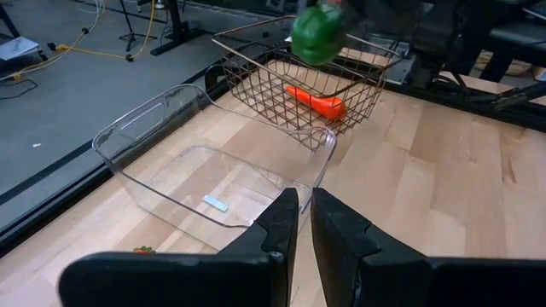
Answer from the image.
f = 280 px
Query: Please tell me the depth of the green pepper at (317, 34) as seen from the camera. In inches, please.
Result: 14.5 inches
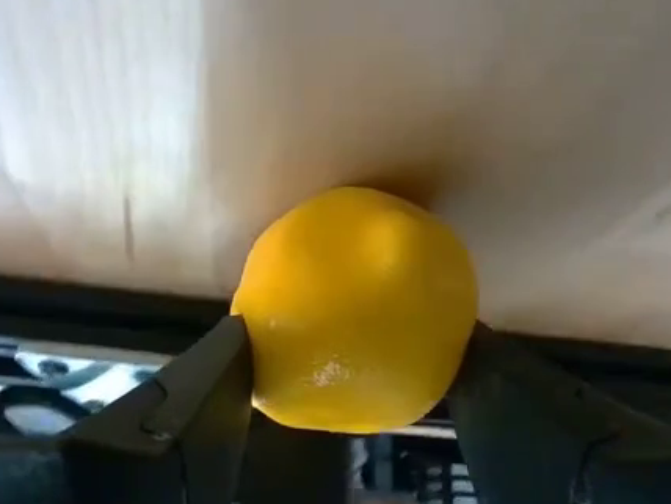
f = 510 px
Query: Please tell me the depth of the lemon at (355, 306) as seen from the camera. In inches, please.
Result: 3.5 inches
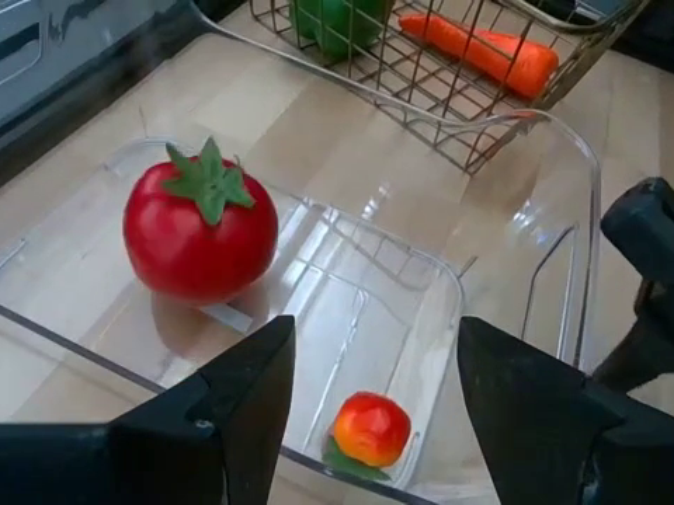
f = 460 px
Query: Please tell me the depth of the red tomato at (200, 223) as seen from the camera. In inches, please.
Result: 7.3 inches
